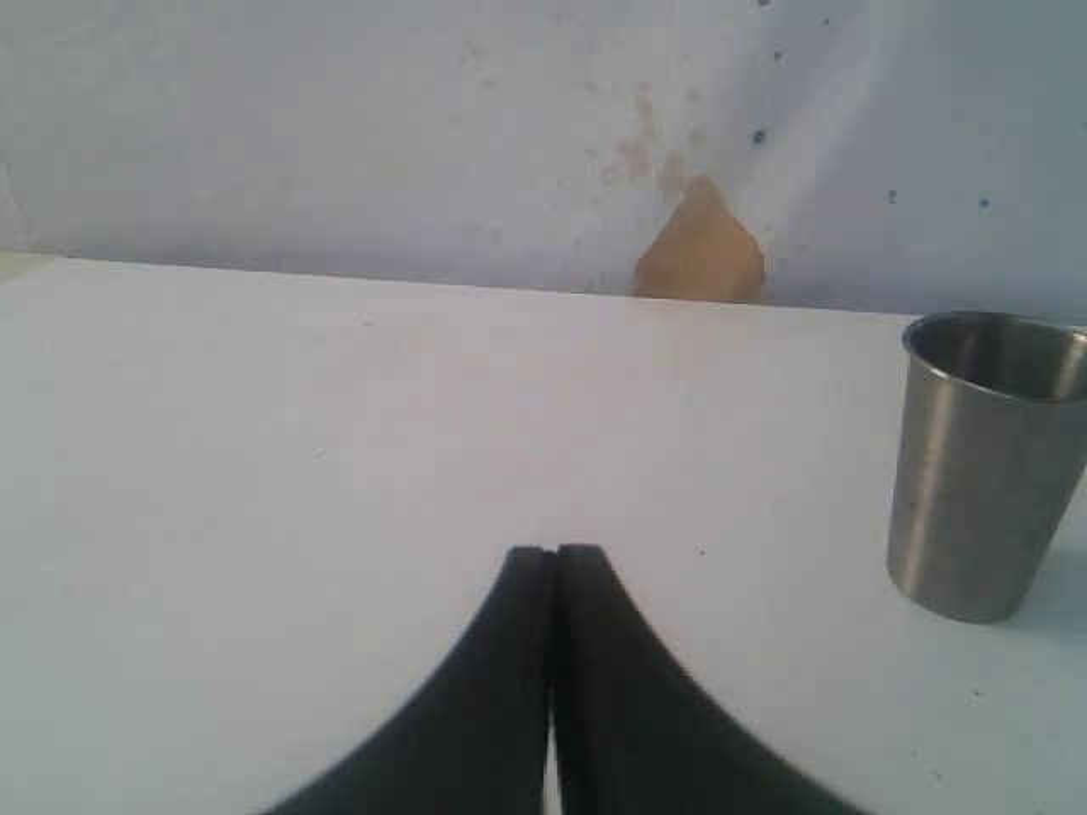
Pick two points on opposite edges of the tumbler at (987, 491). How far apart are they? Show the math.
True size ≈ 13.4 cm
Endpoints: (978, 623), (1000, 315)
Size in the image = sqrt((1000 - 978)^2 + (623 - 315)^2) = 309 px
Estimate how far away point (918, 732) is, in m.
0.31
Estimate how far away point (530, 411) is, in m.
0.52
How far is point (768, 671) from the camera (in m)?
0.33
